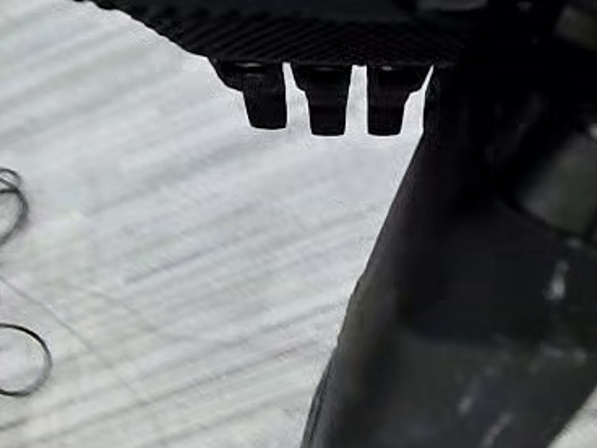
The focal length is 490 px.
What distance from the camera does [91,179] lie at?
847mm

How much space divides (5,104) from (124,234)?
1.233 feet

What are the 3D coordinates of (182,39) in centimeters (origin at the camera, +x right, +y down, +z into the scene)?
(-1.9, -3.0, 8.2)

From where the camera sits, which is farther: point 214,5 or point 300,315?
point 300,315

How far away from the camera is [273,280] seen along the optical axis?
0.706m

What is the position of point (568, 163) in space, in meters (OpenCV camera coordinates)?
(0.027, -0.006, 0.045)

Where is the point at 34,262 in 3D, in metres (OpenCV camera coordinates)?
(-0.402, 0.057, 0.831)

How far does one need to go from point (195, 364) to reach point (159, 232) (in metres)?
0.204

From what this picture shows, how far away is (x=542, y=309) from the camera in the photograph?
5.8cm

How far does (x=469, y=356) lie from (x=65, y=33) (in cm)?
107.1

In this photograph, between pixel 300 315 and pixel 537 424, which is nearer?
pixel 537 424

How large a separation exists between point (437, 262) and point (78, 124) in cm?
93.0

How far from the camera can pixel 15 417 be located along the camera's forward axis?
76.3 centimetres

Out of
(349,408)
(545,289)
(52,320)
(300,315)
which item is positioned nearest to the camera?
(545,289)

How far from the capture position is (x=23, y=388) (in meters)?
0.770

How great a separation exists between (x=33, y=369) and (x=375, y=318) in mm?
819

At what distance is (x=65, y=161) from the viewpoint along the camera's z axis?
873 mm

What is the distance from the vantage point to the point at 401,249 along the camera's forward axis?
0.220ft

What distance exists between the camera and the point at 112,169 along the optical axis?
841 millimetres

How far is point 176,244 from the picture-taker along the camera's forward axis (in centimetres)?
76.8

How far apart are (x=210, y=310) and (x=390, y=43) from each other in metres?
0.681

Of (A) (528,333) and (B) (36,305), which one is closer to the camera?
(A) (528,333)

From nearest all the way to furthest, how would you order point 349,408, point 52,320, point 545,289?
point 545,289, point 349,408, point 52,320
